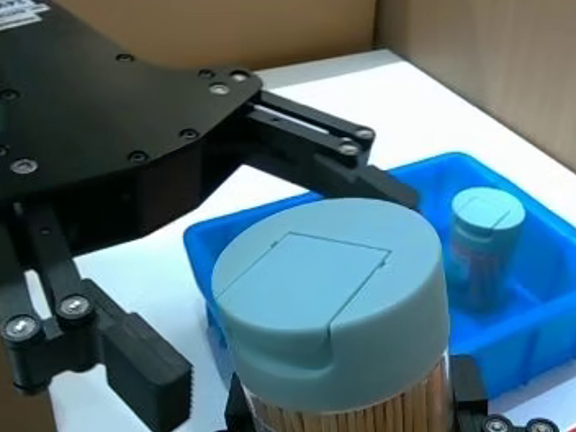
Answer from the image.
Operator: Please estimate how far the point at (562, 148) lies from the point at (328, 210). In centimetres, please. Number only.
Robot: 56.0
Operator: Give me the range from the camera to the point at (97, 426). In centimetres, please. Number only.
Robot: 39.8
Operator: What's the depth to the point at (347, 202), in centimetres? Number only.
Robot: 14.1
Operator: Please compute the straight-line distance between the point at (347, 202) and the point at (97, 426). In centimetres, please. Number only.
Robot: 31.3
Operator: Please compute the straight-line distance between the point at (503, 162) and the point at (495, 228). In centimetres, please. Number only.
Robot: 25.1
